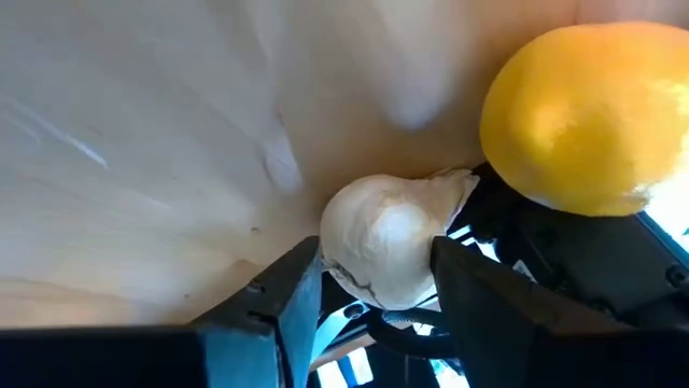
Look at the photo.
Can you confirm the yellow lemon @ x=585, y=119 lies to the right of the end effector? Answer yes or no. yes
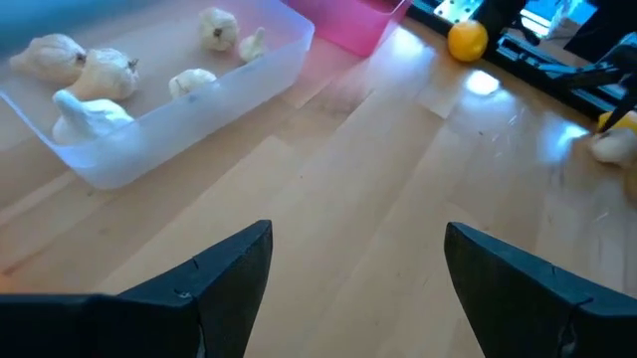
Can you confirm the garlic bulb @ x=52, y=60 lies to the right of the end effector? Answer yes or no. no
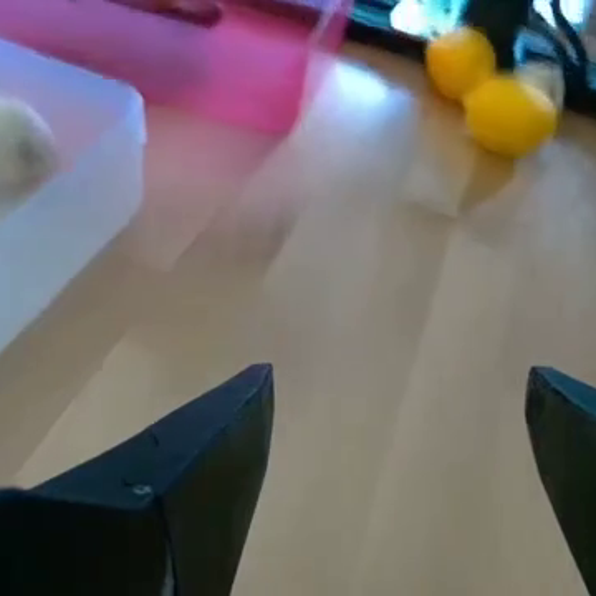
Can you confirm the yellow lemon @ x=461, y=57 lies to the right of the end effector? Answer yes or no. yes
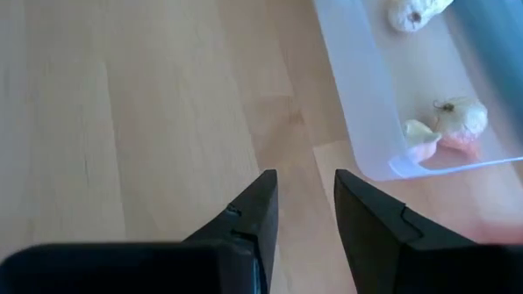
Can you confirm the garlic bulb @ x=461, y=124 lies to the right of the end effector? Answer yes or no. yes
